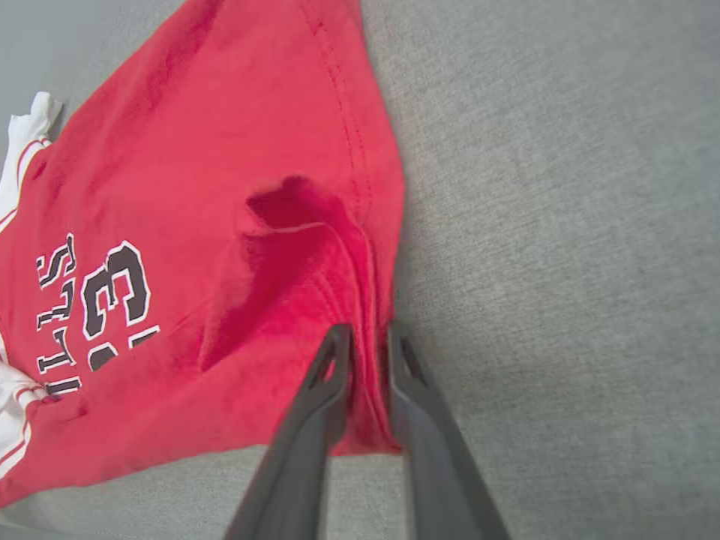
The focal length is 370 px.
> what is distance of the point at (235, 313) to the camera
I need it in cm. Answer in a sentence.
That's 13.6 cm.
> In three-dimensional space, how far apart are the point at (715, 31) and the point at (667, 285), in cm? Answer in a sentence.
That's roughly 6.7 cm.
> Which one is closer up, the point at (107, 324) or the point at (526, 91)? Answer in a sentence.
The point at (526, 91) is closest.
